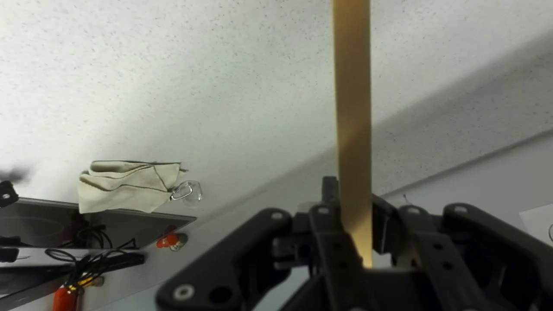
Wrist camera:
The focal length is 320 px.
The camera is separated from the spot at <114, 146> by 444 mm.
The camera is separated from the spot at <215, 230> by 754 mm.
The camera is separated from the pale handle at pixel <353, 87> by 111 mm.
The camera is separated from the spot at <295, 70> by 369 mm.
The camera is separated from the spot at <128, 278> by 986 mm.
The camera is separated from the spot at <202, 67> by 341 mm.
